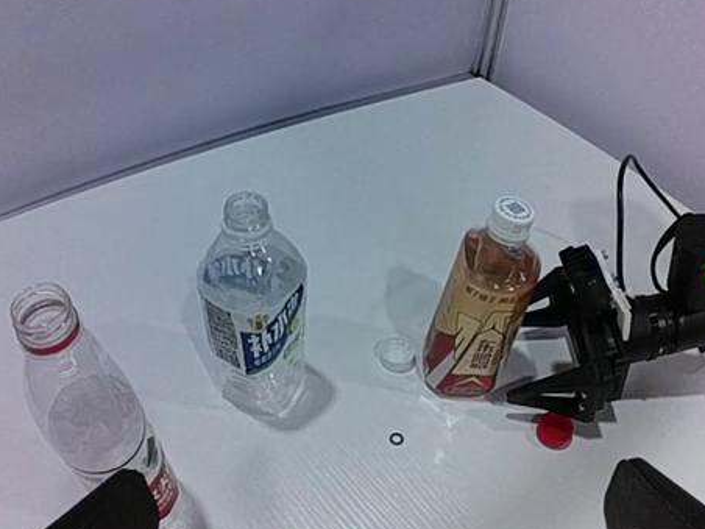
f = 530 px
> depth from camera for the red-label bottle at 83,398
239 mm
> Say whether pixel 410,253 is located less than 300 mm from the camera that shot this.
no
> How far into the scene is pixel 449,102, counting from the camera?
877 mm
